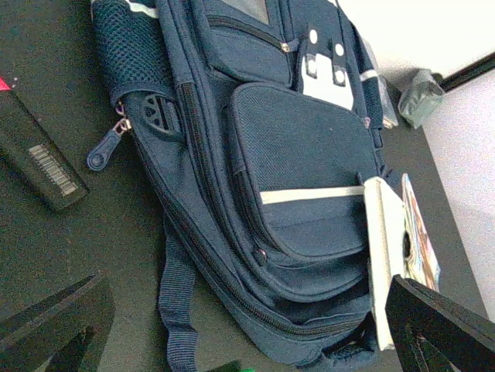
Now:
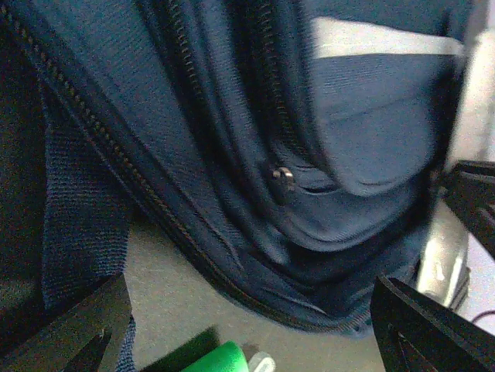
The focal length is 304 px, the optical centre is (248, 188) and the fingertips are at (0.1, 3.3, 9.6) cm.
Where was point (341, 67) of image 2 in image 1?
[275, 206]
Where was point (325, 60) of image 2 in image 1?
[266, 204]
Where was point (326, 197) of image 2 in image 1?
[291, 270]
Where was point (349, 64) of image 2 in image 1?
[279, 205]
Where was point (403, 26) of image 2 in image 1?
[315, 186]
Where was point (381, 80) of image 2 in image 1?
[301, 210]
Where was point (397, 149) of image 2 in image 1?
[329, 241]
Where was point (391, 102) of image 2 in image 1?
[316, 220]
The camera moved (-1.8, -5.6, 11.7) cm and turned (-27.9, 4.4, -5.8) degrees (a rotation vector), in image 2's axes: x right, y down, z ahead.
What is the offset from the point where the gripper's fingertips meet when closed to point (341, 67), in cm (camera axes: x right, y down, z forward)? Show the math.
In image 1: (275, 206)
Lens distortion: small
With the camera's turn undone = (275, 206) rotated by (27.9, -4.4, 5.8) degrees = (259, 52)
Parallax in x = 259 - 341 = -82 px
Pixels from centre = 259 - 248 = 11 px
Depth = (focal length × move right - pixels from centre × move ahead) / parallax = (304 × (-1.8) - 11 × 11.7) / (-82) = (-547.2 - 128.7) / (-82) = -675.9 / (-82) = 8.2 cm
Right of the camera = (x - centre x) × depth / focal length = (341 - 248) × 8.2 / 304 = 2.5 cm
Down from the camera = (y - centre y) × depth / focal length = (67 - 188) × 8.2 / 304 = -3.3 cm
From the fingertips = (right, down, depth) - fingertips = (2.5, -3.3, 8.2) - (0.1, 3.3, 9.6) = (2.4, -6.6, -1.4) cm
If I closed now, would that point be between the fingertips? no
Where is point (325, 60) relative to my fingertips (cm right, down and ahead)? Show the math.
In image 1: (266, 204)
Lens distortion: small
With the camera's turn undone = (266, 204) rotated by (27.9, -4.4, 5.8) degrees = (249, 48)
Parallax in x = 249 - 325 = -76 px
Pixels from centre = 249 - 248 = 1 px
Depth = (focal length × move right - pixels from centre × move ahead) / parallax = (304 × (-1.8) - 1 × 11.7) / (-76) = (-547.2 - 11.7) / (-76) = -558.9 / (-76) = 7.4 cm
Right of the camera = (x - centre x) × depth / focal length = (325 - 248) × 7.4 / 304 = 1.9 cm
Down from the camera = (y - centre y) × depth / focal length = (60 - 188) × 7.4 / 304 = -3.1 cm
From the fingertips = (right, down, depth) - fingertips = (1.9, -3.1, 7.4) - (0.1, 3.3, 9.6) = (1.8, -6.4, -2.2) cm
If I closed now, would that point be between the fingertips? no
